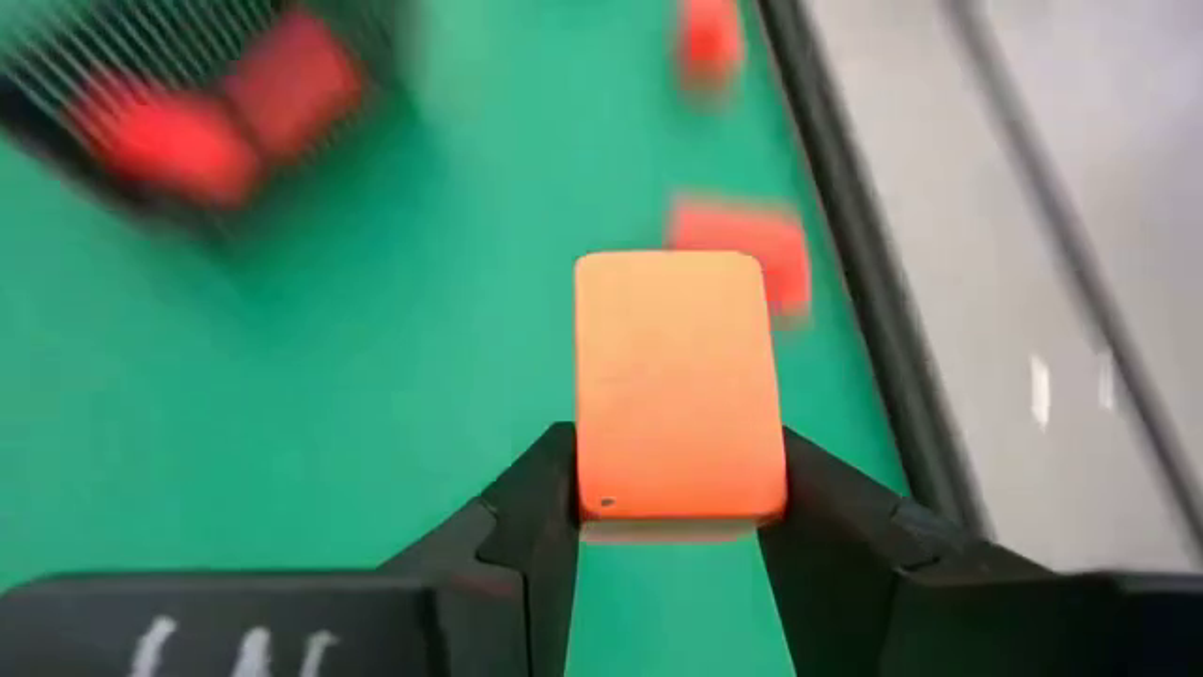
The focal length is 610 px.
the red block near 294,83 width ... 5.7 cm.
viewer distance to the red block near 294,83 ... 27.4 cm.
